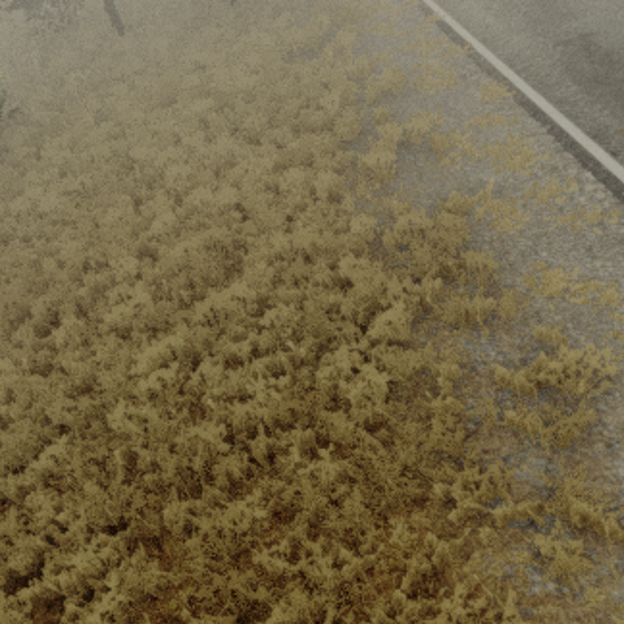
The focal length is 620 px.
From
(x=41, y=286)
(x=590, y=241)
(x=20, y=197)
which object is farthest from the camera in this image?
(x=20, y=197)

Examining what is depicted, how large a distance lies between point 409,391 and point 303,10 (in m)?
15.2

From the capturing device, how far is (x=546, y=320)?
8006 mm

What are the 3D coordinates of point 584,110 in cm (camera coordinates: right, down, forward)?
(448, -338, 1110)

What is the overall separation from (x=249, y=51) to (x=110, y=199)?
692 cm

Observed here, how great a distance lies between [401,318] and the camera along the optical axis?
325 inches

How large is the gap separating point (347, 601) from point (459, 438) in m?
1.95

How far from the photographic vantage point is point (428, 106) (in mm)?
12732

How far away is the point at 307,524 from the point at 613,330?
4257 millimetres

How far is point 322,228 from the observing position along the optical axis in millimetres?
10087

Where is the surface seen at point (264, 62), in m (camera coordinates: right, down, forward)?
(-1.32, -6.47, 16.07)

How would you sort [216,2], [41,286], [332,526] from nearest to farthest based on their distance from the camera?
[332,526]
[41,286]
[216,2]

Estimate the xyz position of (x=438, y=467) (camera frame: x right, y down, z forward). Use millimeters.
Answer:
(1284, 1642, 6715)

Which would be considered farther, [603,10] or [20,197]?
[603,10]

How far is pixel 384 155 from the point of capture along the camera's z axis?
35.8 feet

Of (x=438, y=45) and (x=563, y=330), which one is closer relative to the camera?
(x=563, y=330)

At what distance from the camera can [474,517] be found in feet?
20.9

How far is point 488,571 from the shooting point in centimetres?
597

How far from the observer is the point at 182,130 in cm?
1387

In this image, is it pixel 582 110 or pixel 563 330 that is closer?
pixel 563 330

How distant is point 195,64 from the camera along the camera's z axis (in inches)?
685

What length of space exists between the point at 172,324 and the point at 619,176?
695 centimetres

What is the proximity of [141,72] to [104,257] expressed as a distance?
9.78 meters
